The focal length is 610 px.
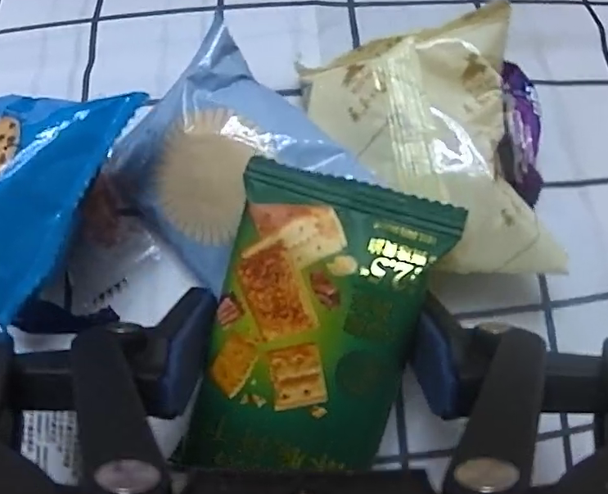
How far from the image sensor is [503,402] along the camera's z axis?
0.247 feet

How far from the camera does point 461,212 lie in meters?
0.121

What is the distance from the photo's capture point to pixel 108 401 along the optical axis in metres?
0.075

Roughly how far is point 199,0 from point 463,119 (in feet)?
0.374

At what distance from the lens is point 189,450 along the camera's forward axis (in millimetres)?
126

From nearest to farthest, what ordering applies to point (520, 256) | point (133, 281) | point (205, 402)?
point (205, 402) < point (520, 256) < point (133, 281)

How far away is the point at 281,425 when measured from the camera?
0.125 metres

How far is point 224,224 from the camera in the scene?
0.516 feet

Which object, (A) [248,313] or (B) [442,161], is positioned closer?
(A) [248,313]

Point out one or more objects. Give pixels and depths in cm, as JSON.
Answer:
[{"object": "pale blue packet", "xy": [218, 167], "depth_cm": 15.6}, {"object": "small purple wrapper", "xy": [522, 126], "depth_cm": 15.6}, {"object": "green foil cracker packet", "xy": [324, 323], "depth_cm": 12.4}, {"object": "cream-coloured packet", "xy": [430, 142], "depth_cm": 14.8}]

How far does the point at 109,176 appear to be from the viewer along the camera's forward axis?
0.174 meters

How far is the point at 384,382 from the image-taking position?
127mm

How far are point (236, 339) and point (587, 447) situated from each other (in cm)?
10.6

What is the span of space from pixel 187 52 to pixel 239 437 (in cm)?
13.4

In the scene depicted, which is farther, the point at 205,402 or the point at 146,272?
the point at 146,272

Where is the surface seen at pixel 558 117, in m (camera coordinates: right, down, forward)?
(0.086, -0.042, 0.190)

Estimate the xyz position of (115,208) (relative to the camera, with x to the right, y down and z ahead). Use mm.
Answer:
(-56, -10, 175)

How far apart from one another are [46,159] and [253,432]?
81mm
